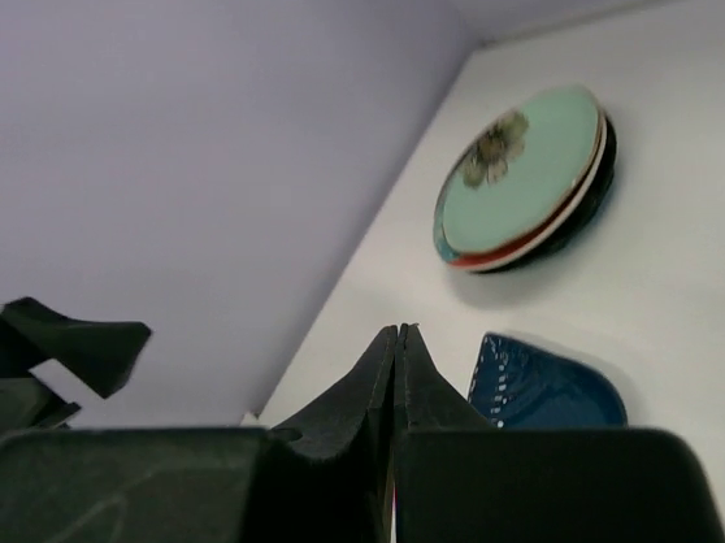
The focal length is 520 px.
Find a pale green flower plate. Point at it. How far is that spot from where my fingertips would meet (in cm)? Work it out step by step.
Where the fingertips would meet: pixel (400, 339), depth ≈ 14.9 cm
Pale green flower plate: pixel (524, 165), depth ≈ 53.7 cm
Forward = object depth − fingertip depth = 53.7 − 14.9 = 38.8 cm
Right of the fingertips ≈ 11.6 cm
Down from the fingertips ≈ -13.1 cm
Distance = √(forward² + right² + down²) = √(38.8² + 11.6² + (-13.1)²) = 42.6 cm
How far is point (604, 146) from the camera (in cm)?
46.1
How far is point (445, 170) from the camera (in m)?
0.74
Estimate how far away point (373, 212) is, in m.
0.84
